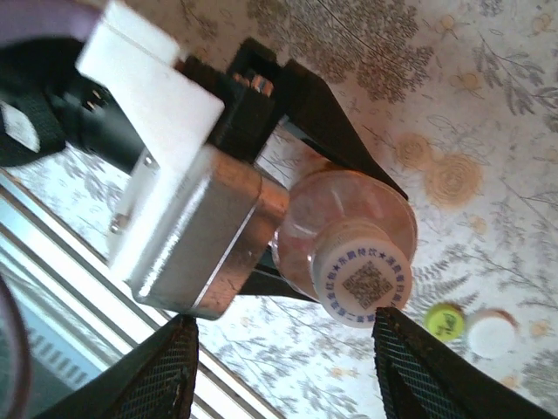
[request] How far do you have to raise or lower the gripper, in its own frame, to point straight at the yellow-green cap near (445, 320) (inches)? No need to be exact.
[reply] Down by 5 in
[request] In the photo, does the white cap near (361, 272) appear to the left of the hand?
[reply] No
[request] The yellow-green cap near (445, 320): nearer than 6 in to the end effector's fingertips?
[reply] No
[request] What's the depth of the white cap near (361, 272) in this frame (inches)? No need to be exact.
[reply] Approximately 4 in
